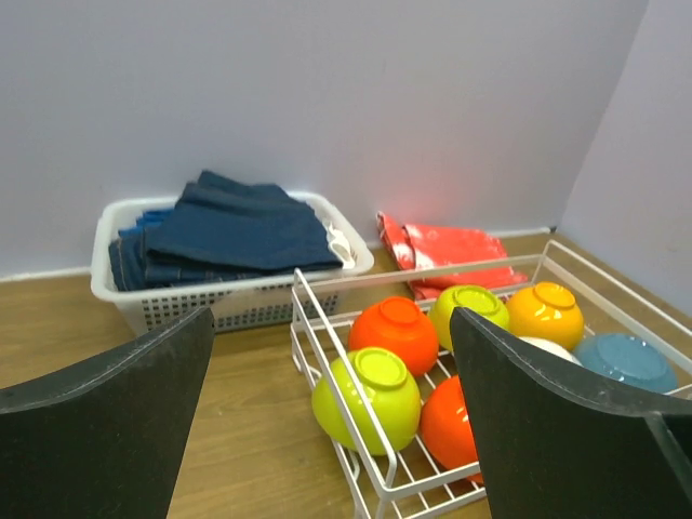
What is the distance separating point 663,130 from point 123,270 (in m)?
0.972

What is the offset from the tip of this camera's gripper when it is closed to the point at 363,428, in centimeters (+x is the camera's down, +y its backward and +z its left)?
(12.5, -22.1, -2.0)

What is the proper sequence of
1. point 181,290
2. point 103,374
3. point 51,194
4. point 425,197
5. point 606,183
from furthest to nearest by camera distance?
point 606,183, point 425,197, point 51,194, point 181,290, point 103,374

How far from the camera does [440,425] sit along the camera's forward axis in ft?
1.300

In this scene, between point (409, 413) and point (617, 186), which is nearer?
point (409, 413)

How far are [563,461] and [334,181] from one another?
0.716 m

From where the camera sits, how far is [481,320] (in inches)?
4.95

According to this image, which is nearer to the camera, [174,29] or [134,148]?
[174,29]

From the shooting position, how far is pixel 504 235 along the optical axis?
969 millimetres

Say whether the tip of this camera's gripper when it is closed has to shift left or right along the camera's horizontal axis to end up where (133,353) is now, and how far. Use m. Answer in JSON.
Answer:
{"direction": "left", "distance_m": 0.045}

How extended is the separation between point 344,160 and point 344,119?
0.071m

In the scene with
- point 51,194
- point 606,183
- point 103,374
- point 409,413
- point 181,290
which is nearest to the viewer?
point 103,374

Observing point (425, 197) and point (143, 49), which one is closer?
point (143, 49)

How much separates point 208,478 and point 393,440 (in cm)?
18.1

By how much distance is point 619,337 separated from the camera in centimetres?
51.3

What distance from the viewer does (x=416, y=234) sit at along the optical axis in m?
0.810

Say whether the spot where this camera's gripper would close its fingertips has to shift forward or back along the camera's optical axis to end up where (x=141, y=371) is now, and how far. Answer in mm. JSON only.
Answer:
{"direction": "back", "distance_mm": 51}

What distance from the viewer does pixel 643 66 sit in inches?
32.66

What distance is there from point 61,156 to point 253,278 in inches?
13.30

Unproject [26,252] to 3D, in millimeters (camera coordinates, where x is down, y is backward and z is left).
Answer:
(-19, -634, 488)

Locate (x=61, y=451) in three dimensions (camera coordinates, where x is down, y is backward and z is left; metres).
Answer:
(0.032, -0.072, 0.049)

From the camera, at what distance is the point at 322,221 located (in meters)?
0.701

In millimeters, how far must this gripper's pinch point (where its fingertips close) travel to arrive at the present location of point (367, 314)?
364

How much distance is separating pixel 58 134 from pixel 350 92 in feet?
1.408

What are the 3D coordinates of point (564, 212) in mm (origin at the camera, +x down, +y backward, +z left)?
(-128, -1032, -530)

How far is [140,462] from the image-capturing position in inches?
3.87

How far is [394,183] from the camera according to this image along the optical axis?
81.0cm
